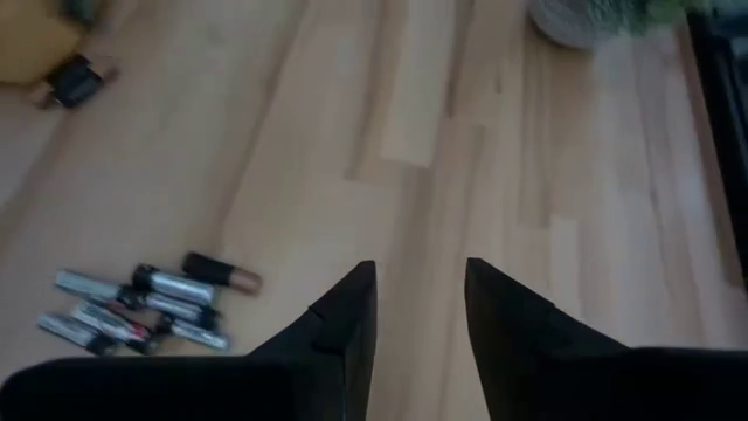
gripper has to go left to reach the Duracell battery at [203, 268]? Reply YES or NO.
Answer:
YES.
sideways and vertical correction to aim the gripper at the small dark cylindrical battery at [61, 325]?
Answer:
19 cm left; 8 cm down.
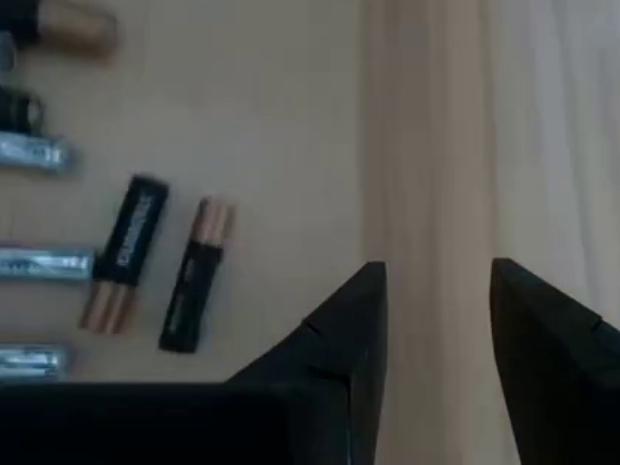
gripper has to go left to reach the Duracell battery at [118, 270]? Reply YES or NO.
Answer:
YES.
